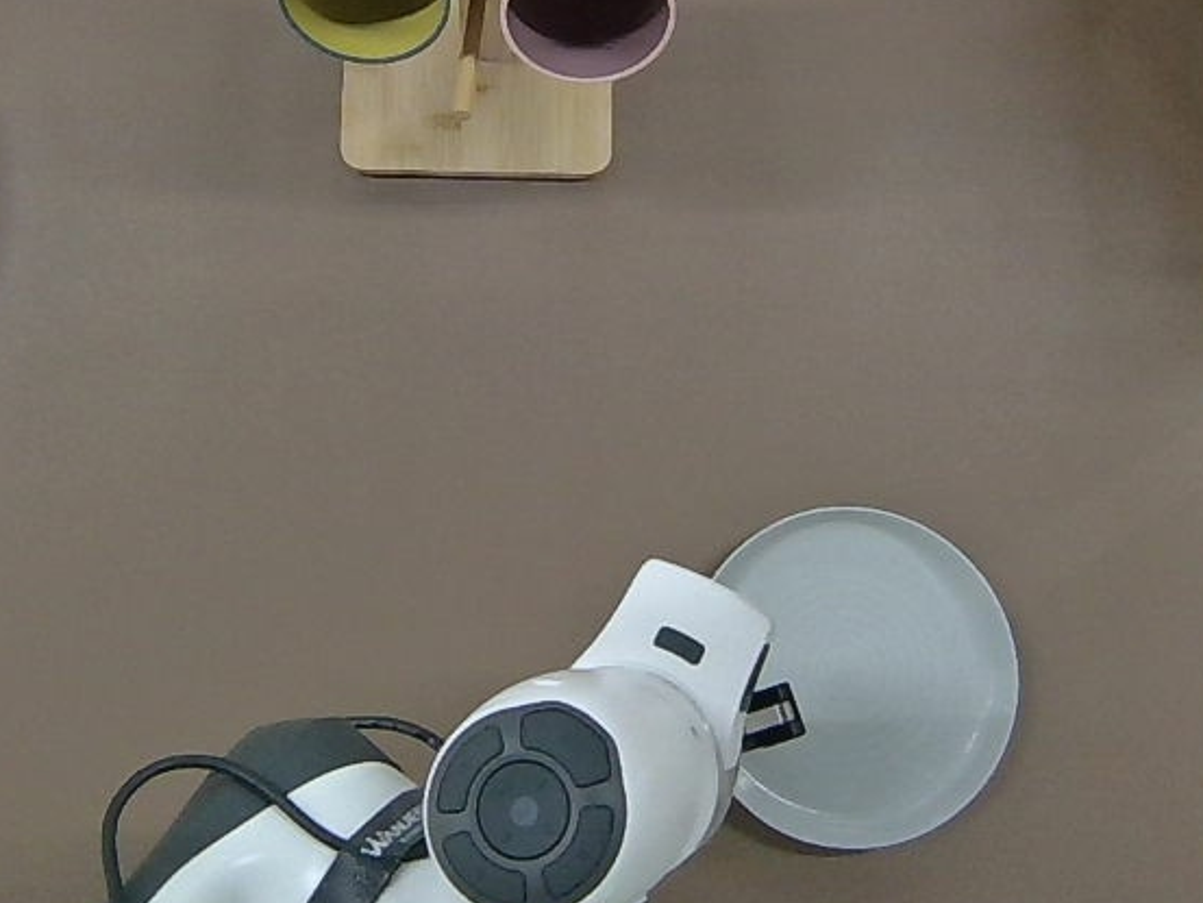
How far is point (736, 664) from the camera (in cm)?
64.0
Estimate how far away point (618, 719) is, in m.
0.53
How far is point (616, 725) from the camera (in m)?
0.53
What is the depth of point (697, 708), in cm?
63.1
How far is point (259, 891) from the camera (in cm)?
55.6
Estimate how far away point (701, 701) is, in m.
0.64
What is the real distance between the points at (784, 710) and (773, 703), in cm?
0.6
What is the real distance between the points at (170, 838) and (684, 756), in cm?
19.3
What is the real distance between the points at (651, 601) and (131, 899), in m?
0.24
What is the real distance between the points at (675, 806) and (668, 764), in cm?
1.5
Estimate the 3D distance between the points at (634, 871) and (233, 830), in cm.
15.4
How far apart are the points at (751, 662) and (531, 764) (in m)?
0.16
